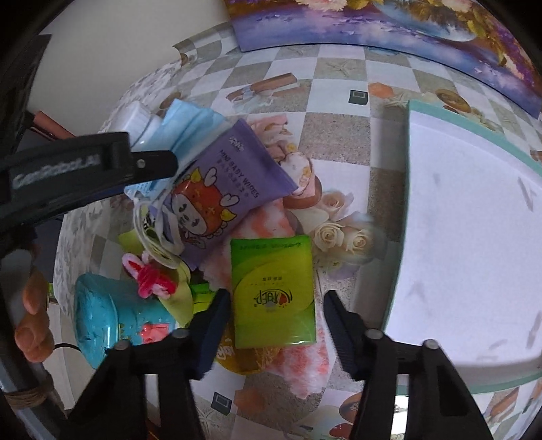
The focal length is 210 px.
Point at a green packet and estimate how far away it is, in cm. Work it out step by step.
Location: (271, 271)
Edges: (233, 294), (313, 290)
Span in pixels = √((313 - 233)² + (294 - 290)²) = 80 px
True span ≈ 4.4 cm
Depth = focal length × true span / span in pixels = 210 × 4.4 / 80 = 11.6 cm
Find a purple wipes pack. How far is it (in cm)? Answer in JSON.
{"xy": [234, 177], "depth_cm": 12.7}
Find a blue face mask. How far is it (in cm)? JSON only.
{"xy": [189, 127], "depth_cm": 13.0}
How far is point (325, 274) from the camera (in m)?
0.15
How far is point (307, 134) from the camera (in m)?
0.18
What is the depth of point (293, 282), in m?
0.11
